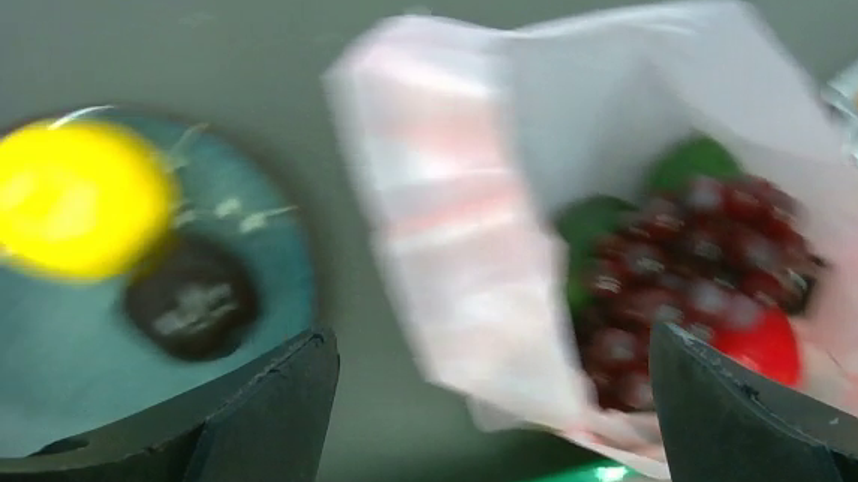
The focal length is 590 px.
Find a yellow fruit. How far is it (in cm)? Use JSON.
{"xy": [87, 193], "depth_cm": 25.8}
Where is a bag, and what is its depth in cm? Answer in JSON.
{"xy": [476, 127], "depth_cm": 22.2}
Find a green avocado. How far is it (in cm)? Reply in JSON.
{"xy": [700, 156], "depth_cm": 32.9}
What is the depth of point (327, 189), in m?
0.354
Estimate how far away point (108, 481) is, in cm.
6.3
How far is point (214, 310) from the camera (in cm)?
27.4
